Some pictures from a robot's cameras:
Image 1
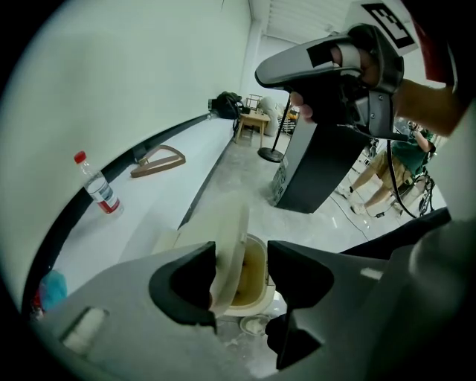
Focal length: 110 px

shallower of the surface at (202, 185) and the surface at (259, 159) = the surface at (202, 185)
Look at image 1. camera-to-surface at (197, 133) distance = 83.6 centimeters
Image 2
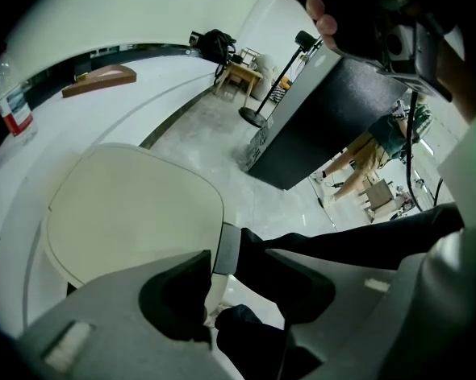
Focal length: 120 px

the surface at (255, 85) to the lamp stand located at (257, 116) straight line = 92.3 centimeters
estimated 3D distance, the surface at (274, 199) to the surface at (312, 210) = 43.3 centimeters
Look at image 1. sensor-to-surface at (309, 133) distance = 51.8 centimeters
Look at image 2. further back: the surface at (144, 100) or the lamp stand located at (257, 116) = the lamp stand located at (257, 116)
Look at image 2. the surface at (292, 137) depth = 56.9 centimeters
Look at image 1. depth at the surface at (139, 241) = 27.1 centimeters
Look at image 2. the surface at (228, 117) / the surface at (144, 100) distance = 90.0 centimeters
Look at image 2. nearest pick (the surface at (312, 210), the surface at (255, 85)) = the surface at (312, 210)
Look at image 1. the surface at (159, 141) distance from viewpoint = 60.6 centimeters
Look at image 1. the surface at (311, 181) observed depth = 67.2 centimeters
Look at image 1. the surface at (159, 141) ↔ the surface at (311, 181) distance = 102.7 centimeters
